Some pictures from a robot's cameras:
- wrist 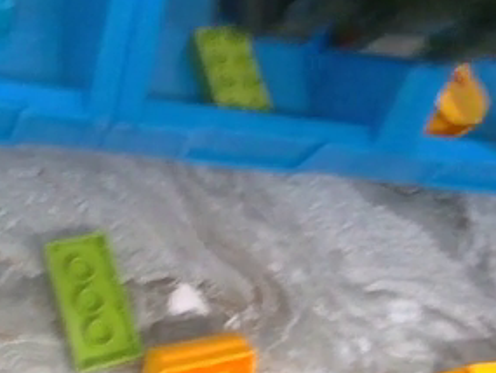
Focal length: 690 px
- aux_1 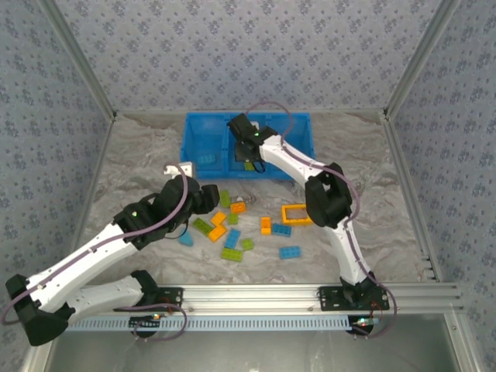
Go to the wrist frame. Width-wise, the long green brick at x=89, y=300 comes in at 3 cm.
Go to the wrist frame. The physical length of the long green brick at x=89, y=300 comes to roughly 6 cm.
